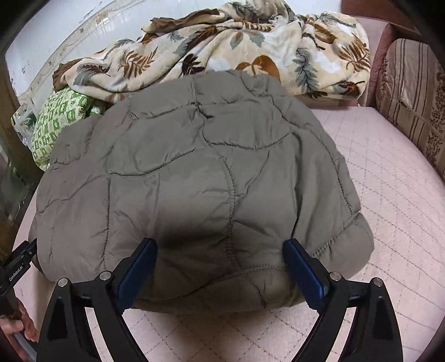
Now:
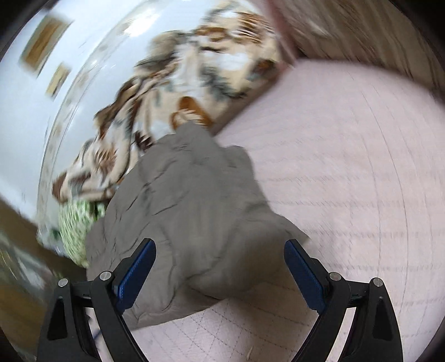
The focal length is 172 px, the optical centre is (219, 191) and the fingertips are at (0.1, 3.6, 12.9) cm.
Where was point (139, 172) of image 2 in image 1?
[190, 87]
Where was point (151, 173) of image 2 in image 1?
[211, 95]
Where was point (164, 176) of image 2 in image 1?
[230, 107]
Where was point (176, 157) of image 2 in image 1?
[255, 99]
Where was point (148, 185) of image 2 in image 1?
[200, 105]
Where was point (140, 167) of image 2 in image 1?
[194, 82]
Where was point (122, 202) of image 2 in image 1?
[143, 107]
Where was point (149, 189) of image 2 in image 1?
[200, 110]
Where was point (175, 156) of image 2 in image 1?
[253, 98]
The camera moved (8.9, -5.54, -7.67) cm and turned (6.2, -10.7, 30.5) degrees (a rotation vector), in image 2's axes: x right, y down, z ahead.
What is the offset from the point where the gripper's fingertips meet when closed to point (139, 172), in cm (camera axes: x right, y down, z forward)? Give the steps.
In image 1: (190, 87)
Lens distortion: large, but it has little effect on this depth
Corrected for the turn = (190, 87) rotated by (-6.2, 10.7, -30.5) degrees = (182, 132)
Shift in x = 182 - 139 = 43 px
Pixels from centre = 182 - 219 = -37 px
Depth = (focal length · move right - pixels from centre · move ahead) / shift = (172 · 8.9 - (-37) · (-7.67)) / 43 = (1530.8 - 283.79) / 43 = 1247.01 / 43 = 29.0 cm
Right of the camera ≈ -14.7 cm
Down from the camera ≈ -3.6 cm
From the fingertips = (right, down, depth) - fingertips = (-14.7, -3.6, 29.0) - (0.1, 3.6, 12.9) = (-14.8, -7.2, 16.1) cm
Is that point where the fingertips would close? no
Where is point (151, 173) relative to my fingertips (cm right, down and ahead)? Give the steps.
In image 1: (211, 95)
Lens distortion: large, but it has little effect on this depth
Corrected for the turn = (211, 95) rotated by (-6.2, 10.7, -30.5) degrees = (201, 127)
Shift in x = 201 - 151 = 50 px
Pixels from centre = 201 - 219 = -18 px
Depth = (focal length · move right - pixels from centre · move ahead) / shift = (172 · 8.9 - (-18) · (-7.67)) / 50 = (1530.8 - 138.06) / 50 = 1392.74 / 50 = 27.9 cm
Right of the camera ≈ -11.7 cm
Down from the camera ≈ -3.2 cm
From the fingertips = (right, down, depth) - fingertips = (-11.7, -3.2, 27.9) - (0.1, 3.6, 12.9) = (-11.8, -6.8, 15.0) cm
Is that point where the fingertips would close? no
